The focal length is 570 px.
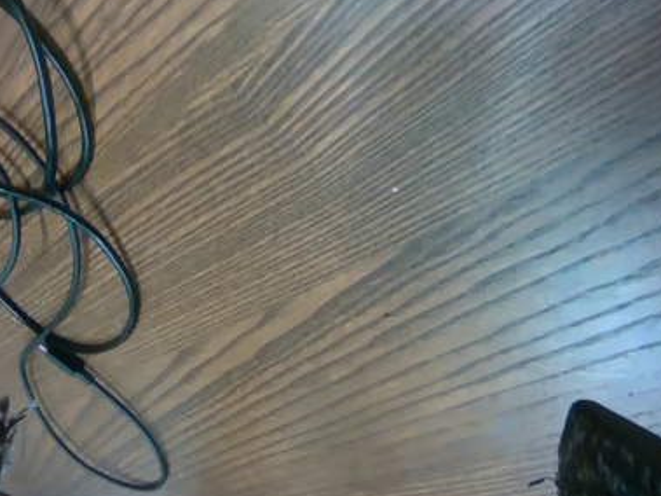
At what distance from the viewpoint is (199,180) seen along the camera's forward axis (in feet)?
0.82

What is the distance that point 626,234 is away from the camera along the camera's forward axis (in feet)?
0.64

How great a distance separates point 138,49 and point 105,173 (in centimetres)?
7.0

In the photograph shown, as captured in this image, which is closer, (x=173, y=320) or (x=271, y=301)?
(x=271, y=301)

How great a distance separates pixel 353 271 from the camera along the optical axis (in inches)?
9.59

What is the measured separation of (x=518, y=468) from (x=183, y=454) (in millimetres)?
212

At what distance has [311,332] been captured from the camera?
0.27 metres

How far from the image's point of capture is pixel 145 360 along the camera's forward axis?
13.16 inches

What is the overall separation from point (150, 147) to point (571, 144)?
0.563ft

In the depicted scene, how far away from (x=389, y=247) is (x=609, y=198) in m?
0.08

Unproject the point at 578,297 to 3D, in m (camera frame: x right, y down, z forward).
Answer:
(0.089, 0.018, 0.212)

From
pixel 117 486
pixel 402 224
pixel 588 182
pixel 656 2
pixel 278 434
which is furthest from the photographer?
pixel 117 486

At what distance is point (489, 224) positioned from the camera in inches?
8.28

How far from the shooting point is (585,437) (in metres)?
0.10

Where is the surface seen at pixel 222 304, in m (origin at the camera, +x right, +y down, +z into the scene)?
(-0.055, 0.028, 0.285)

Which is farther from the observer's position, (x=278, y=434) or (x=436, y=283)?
(x=278, y=434)

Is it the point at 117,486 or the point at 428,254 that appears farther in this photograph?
the point at 117,486

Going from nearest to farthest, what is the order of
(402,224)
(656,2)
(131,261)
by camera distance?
1. (656,2)
2. (402,224)
3. (131,261)

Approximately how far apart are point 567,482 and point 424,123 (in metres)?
0.13

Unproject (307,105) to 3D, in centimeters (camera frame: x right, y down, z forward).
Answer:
(-0.9, -5.4, 21.2)

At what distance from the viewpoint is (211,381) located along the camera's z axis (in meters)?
0.32

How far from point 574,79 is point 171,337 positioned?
23.7 centimetres

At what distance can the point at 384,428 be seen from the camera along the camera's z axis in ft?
0.94
